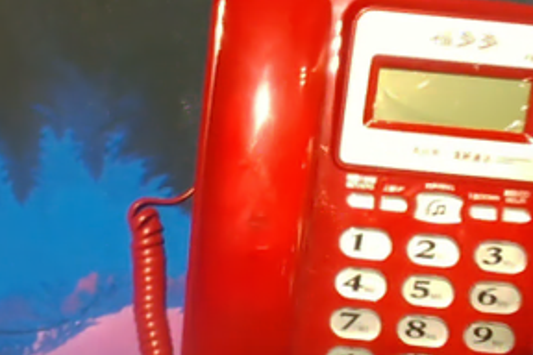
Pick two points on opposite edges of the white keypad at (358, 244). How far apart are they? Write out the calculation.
Actual size ≈ 2.3 cm
Edges: (339, 244), (391, 244)
Apparent size = 391 - 339 = 52 px
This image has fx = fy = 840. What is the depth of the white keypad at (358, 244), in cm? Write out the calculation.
Distance = focal length * actual size / apparent size = 840 * 2.3 / 52 = 37.2 cm
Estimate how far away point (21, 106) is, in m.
0.42
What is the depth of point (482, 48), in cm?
36.2
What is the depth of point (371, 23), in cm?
36.1
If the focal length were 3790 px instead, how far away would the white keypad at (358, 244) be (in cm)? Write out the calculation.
Distance = focal length * actual size / apparent size = 3790 * 2.3 / 52 = 167.6 cm
